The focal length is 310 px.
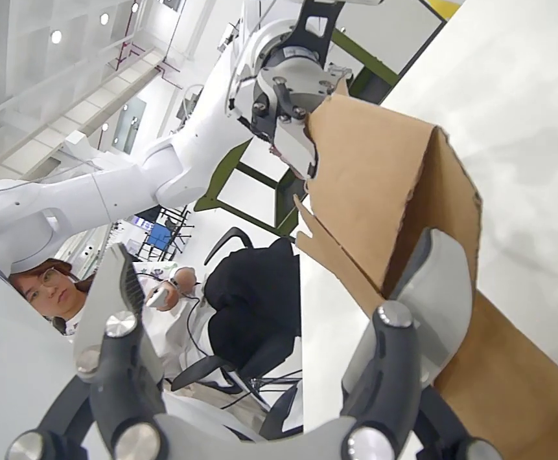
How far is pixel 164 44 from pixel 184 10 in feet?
2.619

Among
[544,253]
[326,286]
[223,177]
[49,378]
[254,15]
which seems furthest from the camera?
[223,177]

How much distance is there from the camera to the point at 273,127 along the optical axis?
0.792 ft

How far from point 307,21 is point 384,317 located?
0.977 feet

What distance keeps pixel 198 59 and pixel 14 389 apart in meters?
6.385

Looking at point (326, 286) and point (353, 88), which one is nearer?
point (326, 286)

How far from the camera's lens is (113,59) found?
18.611 ft

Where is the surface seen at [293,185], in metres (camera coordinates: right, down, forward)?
(0.054, -0.174, 1.158)

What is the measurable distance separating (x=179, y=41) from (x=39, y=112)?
2718 millimetres

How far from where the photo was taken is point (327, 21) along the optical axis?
0.879 ft

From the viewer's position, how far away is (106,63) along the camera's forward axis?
18.282 feet

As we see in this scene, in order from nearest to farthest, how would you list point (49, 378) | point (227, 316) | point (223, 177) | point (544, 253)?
1. point (544, 253)
2. point (49, 378)
3. point (227, 316)
4. point (223, 177)

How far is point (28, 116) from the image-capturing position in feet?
15.140

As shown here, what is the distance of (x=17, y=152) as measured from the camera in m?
4.577

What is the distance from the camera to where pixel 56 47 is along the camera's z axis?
4.515 meters

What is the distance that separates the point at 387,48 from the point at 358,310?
4.444 feet

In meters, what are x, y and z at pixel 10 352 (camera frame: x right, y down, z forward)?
(-0.303, 0.138, 0.325)

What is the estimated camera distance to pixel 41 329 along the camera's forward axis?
378mm

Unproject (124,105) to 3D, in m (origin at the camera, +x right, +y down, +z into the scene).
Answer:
(-2.851, -2.318, 5.558)

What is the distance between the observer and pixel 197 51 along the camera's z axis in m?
5.544

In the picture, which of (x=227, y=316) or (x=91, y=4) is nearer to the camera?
(x=227, y=316)

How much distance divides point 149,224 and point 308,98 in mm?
5384
